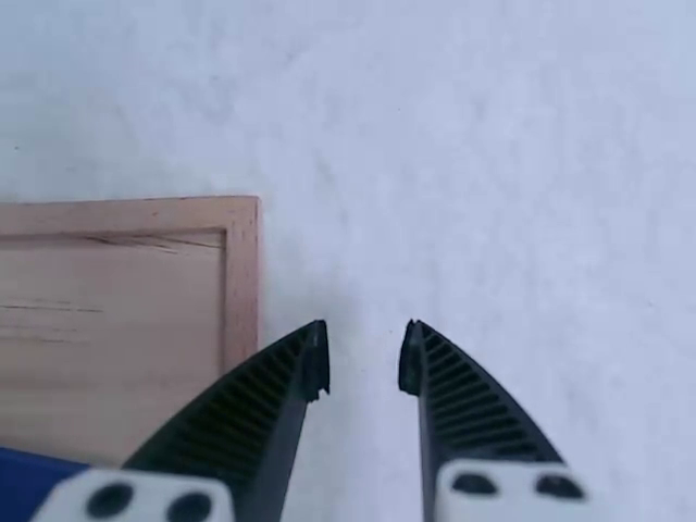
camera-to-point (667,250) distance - 16cm
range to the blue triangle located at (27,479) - 14cm
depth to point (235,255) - 15cm
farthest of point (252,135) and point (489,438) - point (252,135)
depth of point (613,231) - 16cm
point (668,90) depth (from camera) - 16cm
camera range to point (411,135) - 16cm
